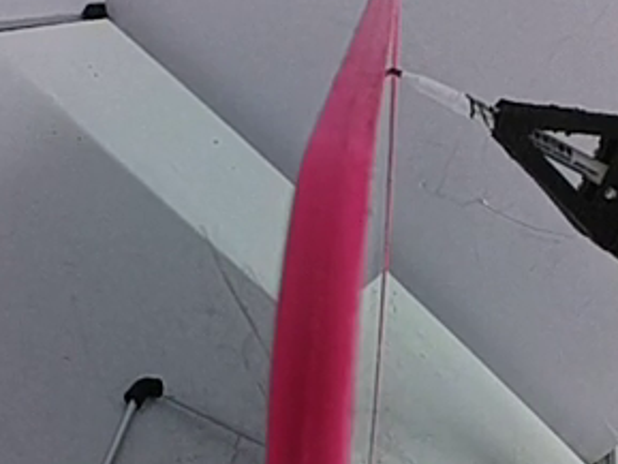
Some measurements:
whats closer to the camera the spot at pixel 22,439 or the spot at pixel 116,411 -> the spot at pixel 22,439
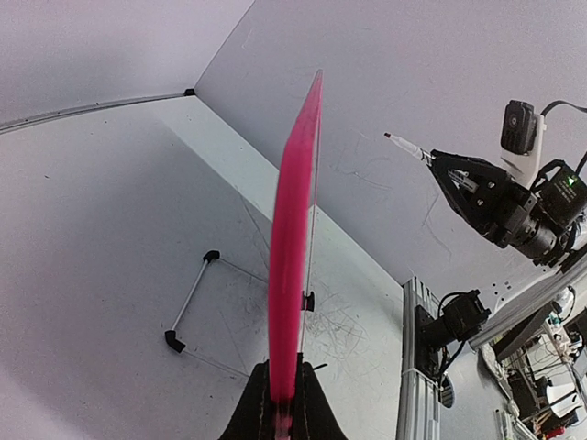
whats closer to the camera the spot at pixel 96,401 or the spot at pixel 531,345 -> the spot at pixel 96,401
